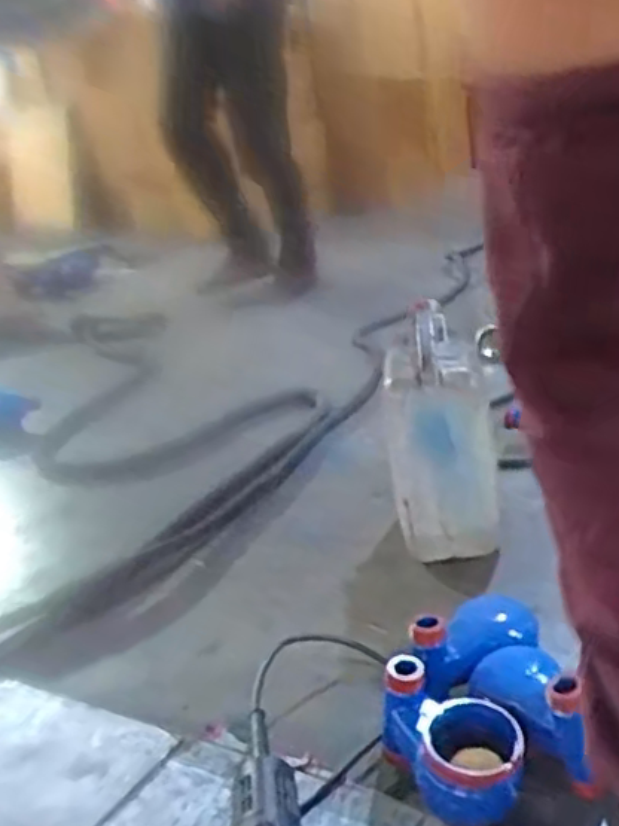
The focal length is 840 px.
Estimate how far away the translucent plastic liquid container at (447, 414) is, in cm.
98.8
